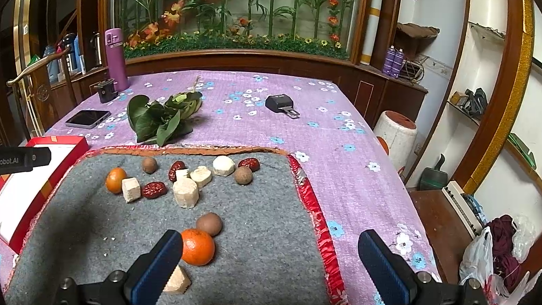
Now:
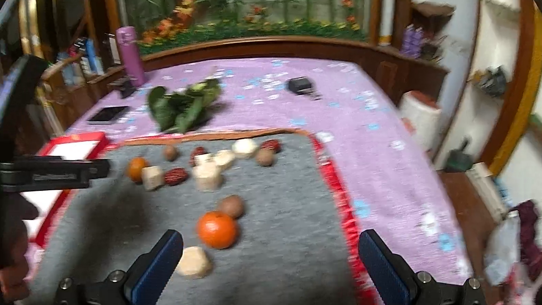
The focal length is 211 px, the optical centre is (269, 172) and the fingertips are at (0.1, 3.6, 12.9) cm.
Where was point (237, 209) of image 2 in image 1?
[215, 227]
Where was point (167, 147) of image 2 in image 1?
[146, 158]
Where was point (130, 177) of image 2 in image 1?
[108, 187]
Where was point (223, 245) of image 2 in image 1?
[202, 262]
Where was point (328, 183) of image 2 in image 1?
[305, 203]
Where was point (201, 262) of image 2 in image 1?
[181, 278]
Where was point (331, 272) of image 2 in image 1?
[308, 289]
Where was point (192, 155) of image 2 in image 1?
[171, 168]
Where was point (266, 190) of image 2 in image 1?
[244, 209]
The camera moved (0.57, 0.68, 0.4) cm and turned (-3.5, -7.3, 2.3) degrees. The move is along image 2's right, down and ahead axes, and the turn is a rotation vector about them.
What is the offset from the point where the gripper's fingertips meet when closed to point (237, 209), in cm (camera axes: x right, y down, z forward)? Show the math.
Same point in image 1: (215, 227)
Lens distortion: small
With the camera's turn undone = (215, 227) rotated by (3.5, 7.3, -2.3) degrees = (245, 214)
Parallax in x = 245 - 237 = 8 px, too small to triangulate
Depth ≈ 19.3 cm
Right of the camera = (x - centre x) * depth / focal length = (237 - 269) * 19.3 / 211 = -2.9 cm
Down from the camera = (y - centre y) * depth / focal length = (209 - 172) * 19.3 / 211 = 3.4 cm
From the fingertips = (right, down, depth) - fingertips = (-2.9, 3.4, 19.3) - (0.1, 3.6, 12.9) = (-3.0, -0.2, 6.4) cm
Would the fingertips close on that exact spot? no
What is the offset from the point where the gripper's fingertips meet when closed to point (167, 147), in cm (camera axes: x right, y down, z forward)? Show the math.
Same point in image 1: (146, 158)
Lens distortion: too large to triangulate
Depth ≈ 26.0 cm
Right of the camera ≈ -13.7 cm
Down from the camera ≈ -3.4 cm
From the fingertips = (right, down, depth) - fingertips = (-13.7, -3.4, 26.0) - (0.1, 3.6, 12.9) = (-13.8, -7.0, 13.1) cm
Would the fingertips close on that exact spot? no
